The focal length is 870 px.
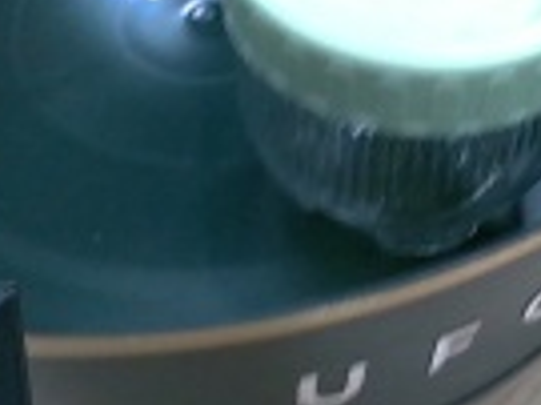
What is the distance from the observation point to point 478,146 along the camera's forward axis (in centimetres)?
16.6

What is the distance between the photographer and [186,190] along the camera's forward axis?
23.7 centimetres

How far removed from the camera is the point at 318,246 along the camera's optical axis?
224 mm

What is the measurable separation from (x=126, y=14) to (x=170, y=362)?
16.4 cm

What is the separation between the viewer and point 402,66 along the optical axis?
6.12 inches

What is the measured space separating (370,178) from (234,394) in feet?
0.172

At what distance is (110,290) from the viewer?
0.223 metres

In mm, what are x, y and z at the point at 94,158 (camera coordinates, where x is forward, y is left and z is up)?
(244, 48, 12)

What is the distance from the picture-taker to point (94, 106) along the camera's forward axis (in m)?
0.255

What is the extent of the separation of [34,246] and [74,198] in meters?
0.017

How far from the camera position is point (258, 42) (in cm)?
16.9

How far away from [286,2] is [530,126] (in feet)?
0.171

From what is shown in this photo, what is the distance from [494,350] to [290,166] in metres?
0.058

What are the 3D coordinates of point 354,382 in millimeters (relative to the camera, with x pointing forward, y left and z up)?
(159, -16, -34)

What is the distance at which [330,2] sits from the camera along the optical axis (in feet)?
0.570

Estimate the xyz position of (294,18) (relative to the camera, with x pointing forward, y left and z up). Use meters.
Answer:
(0.160, -0.005, 0.033)

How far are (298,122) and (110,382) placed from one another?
0.208ft

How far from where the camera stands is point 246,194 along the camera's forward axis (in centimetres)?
23.5
